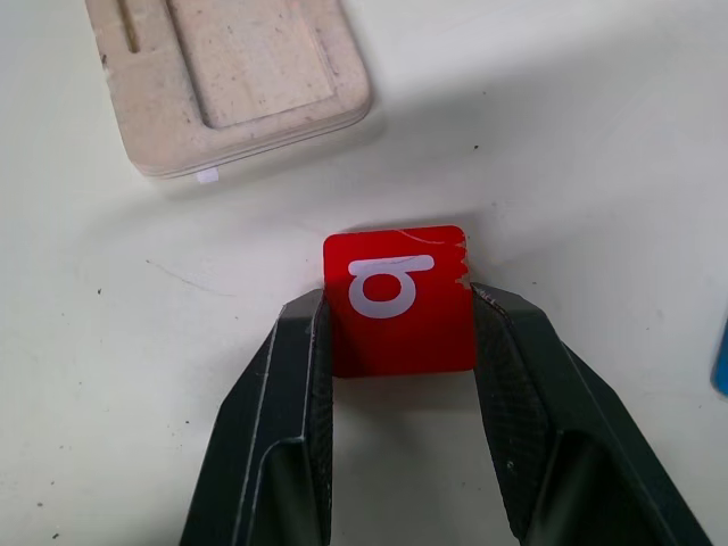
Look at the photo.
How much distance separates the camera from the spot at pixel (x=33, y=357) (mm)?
112
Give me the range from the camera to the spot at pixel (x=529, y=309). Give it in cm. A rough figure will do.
8
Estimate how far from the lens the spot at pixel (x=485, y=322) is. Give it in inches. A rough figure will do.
3
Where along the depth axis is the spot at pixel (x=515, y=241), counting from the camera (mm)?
117
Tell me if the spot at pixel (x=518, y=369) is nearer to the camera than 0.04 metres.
no
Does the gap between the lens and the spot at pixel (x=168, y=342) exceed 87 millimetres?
yes
